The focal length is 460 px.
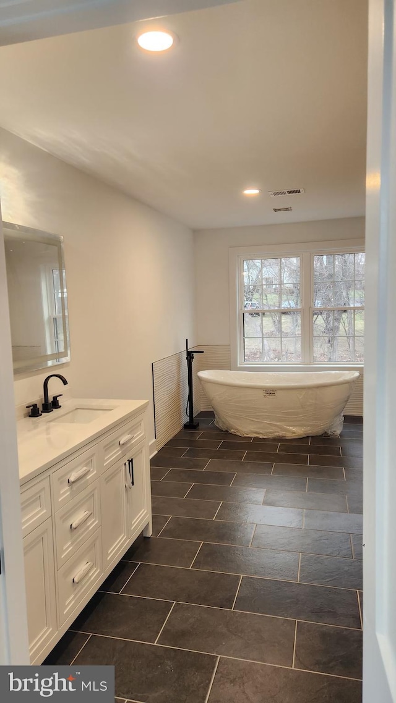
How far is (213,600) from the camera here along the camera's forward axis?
2.32 m

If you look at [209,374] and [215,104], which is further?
[209,374]

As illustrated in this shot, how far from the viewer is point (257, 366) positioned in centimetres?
602

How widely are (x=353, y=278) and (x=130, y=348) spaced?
3.20m

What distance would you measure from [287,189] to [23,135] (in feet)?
7.51

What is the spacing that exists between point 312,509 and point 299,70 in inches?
106

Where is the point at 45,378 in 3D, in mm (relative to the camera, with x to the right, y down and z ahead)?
(-885, 160, 2676)

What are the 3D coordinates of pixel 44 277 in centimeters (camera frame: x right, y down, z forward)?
(-90, -44, 272)

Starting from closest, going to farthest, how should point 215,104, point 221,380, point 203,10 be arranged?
point 203,10, point 215,104, point 221,380

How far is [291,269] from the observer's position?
589cm

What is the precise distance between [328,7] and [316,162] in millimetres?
1743

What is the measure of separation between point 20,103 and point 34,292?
3.14 ft

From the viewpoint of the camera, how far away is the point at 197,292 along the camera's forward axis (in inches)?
242

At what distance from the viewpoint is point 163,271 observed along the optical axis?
4.86 m

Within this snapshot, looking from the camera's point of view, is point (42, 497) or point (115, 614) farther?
point (115, 614)

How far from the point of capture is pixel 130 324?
3965 mm

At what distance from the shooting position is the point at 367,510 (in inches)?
29.4

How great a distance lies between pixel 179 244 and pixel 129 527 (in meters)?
3.62

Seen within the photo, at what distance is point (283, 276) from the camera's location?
19.5 ft

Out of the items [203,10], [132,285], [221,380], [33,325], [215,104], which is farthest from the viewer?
[221,380]

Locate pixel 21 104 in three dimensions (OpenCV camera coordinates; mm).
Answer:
(-816, -1142, 2131)

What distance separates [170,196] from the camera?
410 centimetres

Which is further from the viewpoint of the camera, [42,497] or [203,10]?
[42,497]
